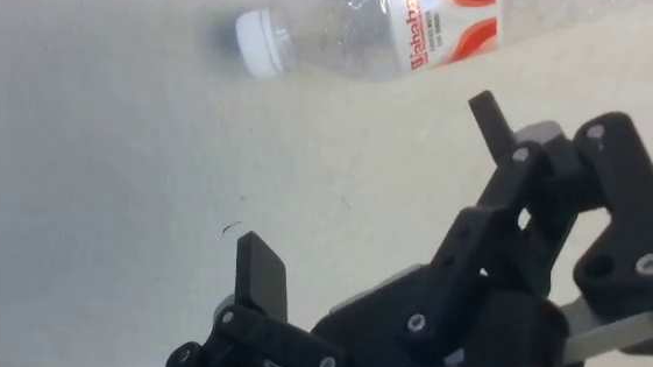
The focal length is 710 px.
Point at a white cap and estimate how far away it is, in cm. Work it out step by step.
Location: (255, 35)
Endpoints: (240, 49), (276, 40)
Span in the image = √((276 - 240)² + (49 - 40)²) = 37 px
True span ≈ 1.8 cm
Depth = focal length · true span / span in the image = 710 · 1.8 / 37 = 34.5 cm
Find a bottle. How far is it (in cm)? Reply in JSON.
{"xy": [369, 34], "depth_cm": 32.7}
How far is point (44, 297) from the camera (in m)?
0.522
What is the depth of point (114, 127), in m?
0.425
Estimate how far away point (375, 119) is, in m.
0.425
